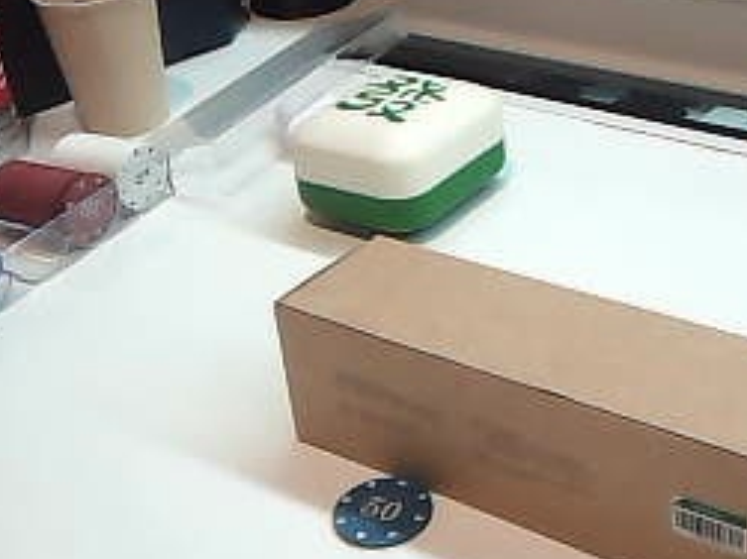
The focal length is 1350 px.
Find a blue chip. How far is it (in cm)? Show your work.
Position in the image: (379, 512)
Edge pixels: (335, 528), (431, 496)
Apparent size = sqrt((431 - 335)^2 + (528 - 496)^2) = 101 px
Actual size: about 3.8 cm
Depth = focal length * actual size / apparent size = 1350 * 3.8 / 101 = 50.8 cm
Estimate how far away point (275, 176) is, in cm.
78.8
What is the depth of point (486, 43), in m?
0.942
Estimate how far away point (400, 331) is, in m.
0.511
